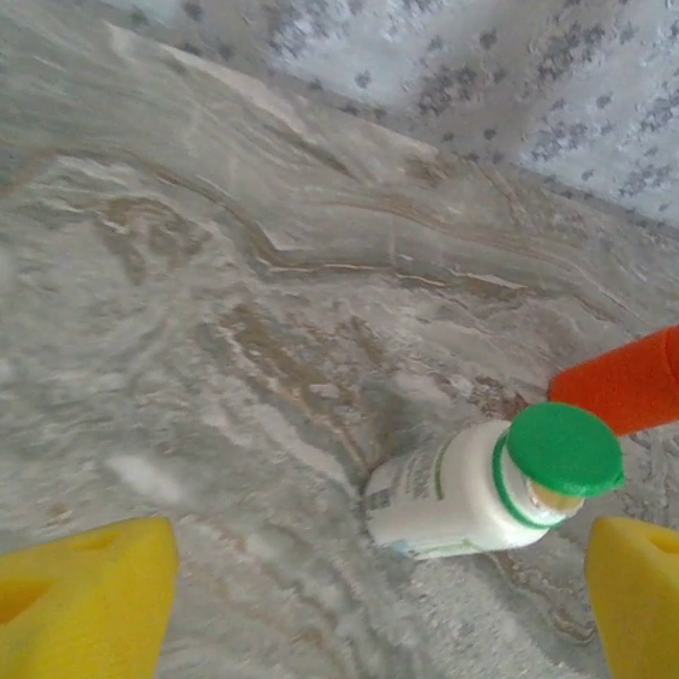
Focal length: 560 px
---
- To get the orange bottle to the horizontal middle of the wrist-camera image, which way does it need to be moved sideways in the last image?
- Left.
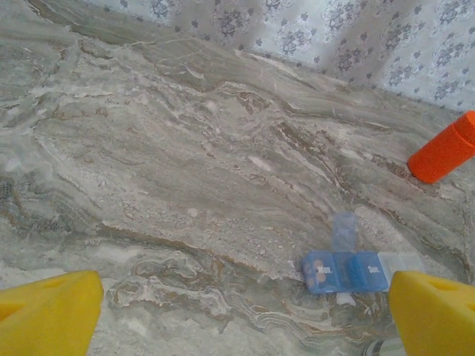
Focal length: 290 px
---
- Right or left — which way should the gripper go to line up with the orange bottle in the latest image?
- Right.
